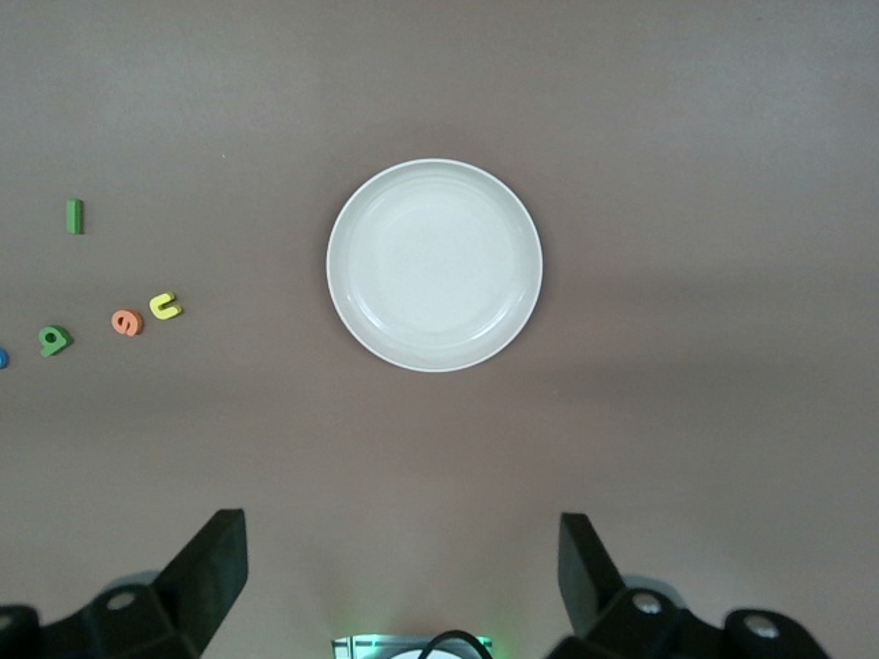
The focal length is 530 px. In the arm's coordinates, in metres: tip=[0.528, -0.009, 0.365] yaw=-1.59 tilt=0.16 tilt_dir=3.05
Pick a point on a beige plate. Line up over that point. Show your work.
Beige plate: pixel (434, 265)
Going straight down, the gripper lands at: (431, 289)
Error right in the image ≈ 0.003 m
Error up in the image ≈ 0.023 m
Image right, in the arm's axes = (cos(yaw), sin(yaw)) = (cos(-1.59), sin(-1.59)) = (-0.019, -1.000)
Image up, in the arm's axes = (-sin(yaw), cos(yaw)) = (1.000, -0.019)
Move = error right × image right + error up × image up = 0.003 × (-0.019, -1.000) + 0.023 × (1.000, -0.019) = (0.023, -0.003) m
Target = tip + move = (0.528, -0.009) + (0.023, -0.003) = (0.551, -0.012) m
Length of the move = √(0.023² + (-0.003)²) = 0.023 m
Lined up to begin with (within 0.02 m)? 0.023 ≥ 0.02, so no
